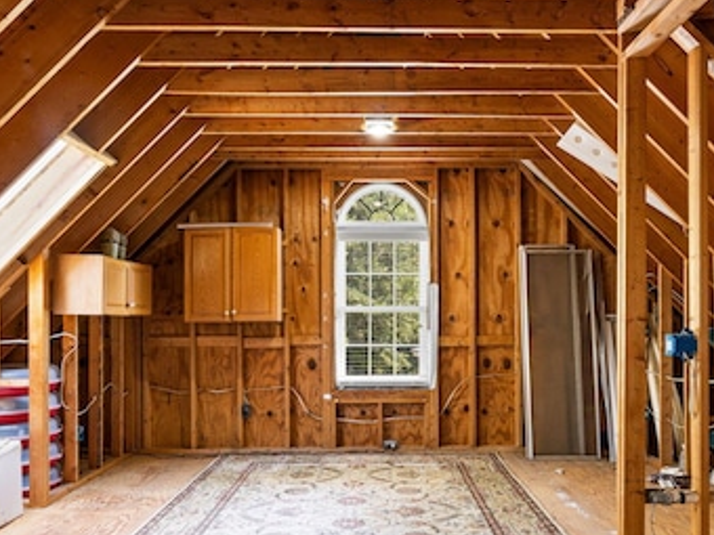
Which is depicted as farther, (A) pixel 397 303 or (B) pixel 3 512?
(A) pixel 397 303

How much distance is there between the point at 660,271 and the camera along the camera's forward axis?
5250mm

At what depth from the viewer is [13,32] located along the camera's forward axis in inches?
120

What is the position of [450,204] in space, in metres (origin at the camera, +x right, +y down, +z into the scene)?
(0.83, -0.55, 6.35)

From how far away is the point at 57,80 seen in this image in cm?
344

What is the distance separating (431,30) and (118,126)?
5.86ft

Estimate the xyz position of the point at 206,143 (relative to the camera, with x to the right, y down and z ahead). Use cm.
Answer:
(-112, -92, 549)

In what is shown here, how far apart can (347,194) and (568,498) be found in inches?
128

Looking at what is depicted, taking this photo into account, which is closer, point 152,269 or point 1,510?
point 1,510

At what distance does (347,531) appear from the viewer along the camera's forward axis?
12.3 feet

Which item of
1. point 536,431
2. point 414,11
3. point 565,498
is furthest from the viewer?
point 536,431

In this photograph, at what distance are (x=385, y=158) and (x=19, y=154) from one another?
11.0ft

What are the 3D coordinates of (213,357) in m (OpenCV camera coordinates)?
(-1.26, 0.80, 6.32)

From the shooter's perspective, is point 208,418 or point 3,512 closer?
point 3,512

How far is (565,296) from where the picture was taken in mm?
6050

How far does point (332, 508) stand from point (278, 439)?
2.11 metres

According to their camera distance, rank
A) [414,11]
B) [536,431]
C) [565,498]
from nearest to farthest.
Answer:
[414,11] < [565,498] < [536,431]

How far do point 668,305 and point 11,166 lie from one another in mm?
4322

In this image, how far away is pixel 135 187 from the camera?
5031 millimetres

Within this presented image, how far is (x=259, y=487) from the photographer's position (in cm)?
480

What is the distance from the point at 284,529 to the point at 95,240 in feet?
9.45

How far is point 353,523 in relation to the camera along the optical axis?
153 inches

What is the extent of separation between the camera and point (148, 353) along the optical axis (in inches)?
250
